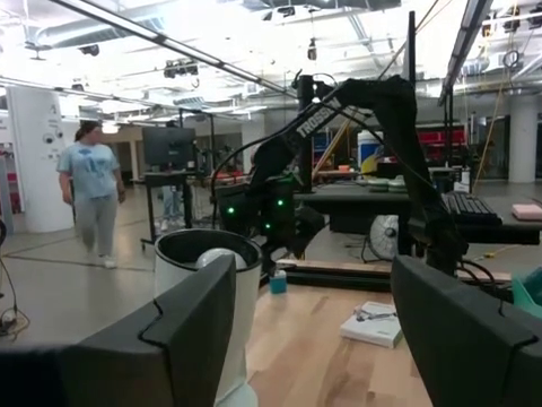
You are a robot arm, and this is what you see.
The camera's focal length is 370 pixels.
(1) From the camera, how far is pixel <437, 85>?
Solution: 455.3 cm
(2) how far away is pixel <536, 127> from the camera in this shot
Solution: 487.9 cm
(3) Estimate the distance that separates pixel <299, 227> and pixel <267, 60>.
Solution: 494.2 cm
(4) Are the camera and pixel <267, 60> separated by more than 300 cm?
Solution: yes
